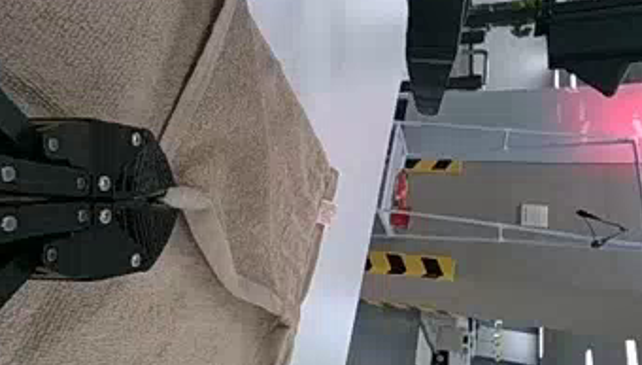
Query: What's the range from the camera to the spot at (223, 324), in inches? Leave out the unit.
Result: 10.4
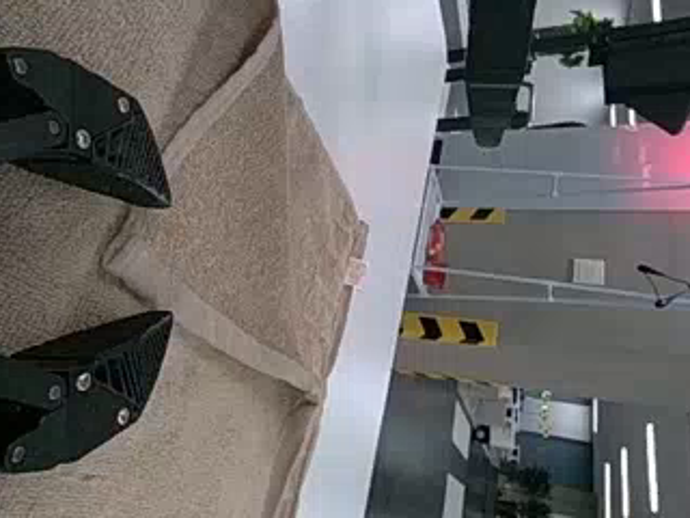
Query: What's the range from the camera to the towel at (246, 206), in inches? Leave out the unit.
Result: 9.8
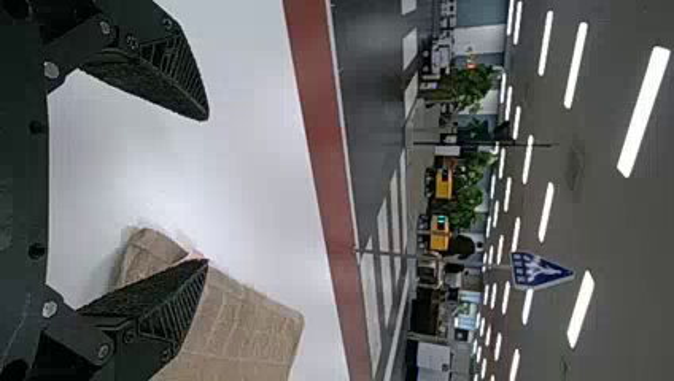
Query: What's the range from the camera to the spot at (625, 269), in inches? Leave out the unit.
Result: 137.6
